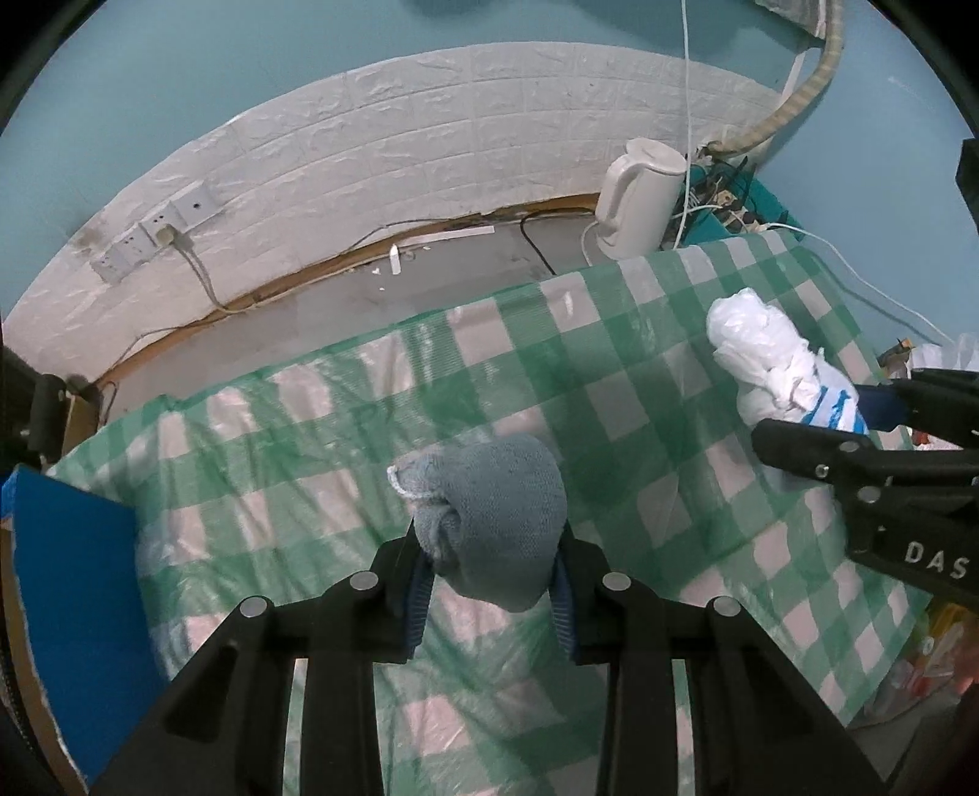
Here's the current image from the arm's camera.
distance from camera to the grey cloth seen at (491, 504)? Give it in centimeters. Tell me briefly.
Close to 8.9 cm.
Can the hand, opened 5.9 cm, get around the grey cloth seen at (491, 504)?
Yes.
